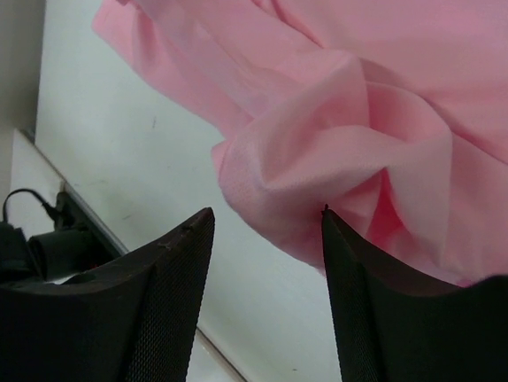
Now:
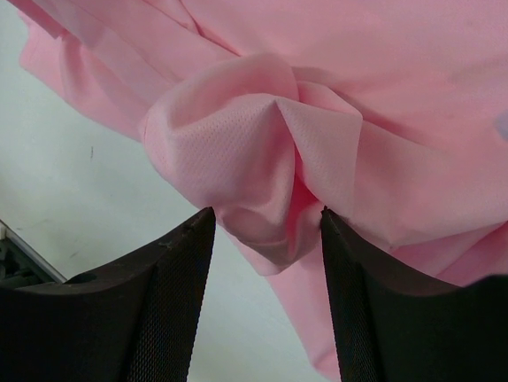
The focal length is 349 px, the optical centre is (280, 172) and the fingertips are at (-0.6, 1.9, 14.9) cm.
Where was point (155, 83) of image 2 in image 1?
[226, 67]
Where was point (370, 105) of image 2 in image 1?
[460, 117]
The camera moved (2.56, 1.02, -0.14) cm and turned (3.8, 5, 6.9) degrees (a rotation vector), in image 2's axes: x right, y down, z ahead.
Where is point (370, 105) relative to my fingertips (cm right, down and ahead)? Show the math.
Match in image 1: (460, 117)
Lens distortion: small
Without the rotation = (460, 117) rotated by (-3.8, -5, -6.9) degrees = (415, 124)
Disparity in x = 415 − 370 = 45 px
Pixels from centre = 415 − 280 = 135 px
Depth = (focal length × move right − pixels from centre × move ahead) / disparity = (349 × 2.56 − 135 × (-0.14)) / 45 = (893.44 − (-18.9)) / 45 = 912.34 / 45 = 20.3 cm
Right of the camera = (x − centre x) × depth / focal length = (370 − 280) × 20.3 / 349 = 5.2 cm
Down from the camera = (y − centre y) × depth / focal length = (105 − 172) × 20.3 / 349 = -3.9 cm
Offset = (right, down, depth) − fingertips = (5.2, -3.9, 20.3) − (-0.6, 1.9, 14.9) = (5.8, -5.8, 5.4) cm
Between the fingers? no
